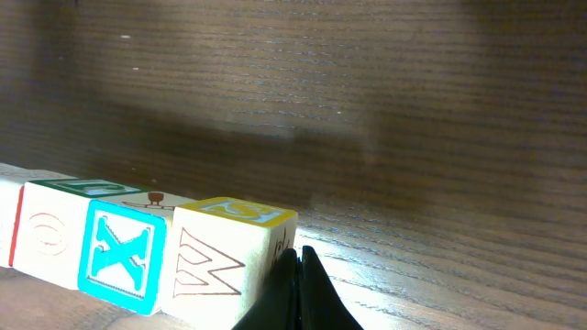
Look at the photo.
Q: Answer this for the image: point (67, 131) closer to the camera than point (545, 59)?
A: nope
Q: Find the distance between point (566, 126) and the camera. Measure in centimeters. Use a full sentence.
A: The camera's distance to point (566, 126) comes out to 10.8 centimeters.
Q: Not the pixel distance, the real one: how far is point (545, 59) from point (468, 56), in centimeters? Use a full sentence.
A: Going straight from point (545, 59) to point (468, 56) covers 2.6 centimeters.
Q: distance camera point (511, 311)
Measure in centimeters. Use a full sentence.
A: The depth of point (511, 311) is 11.5 centimeters.
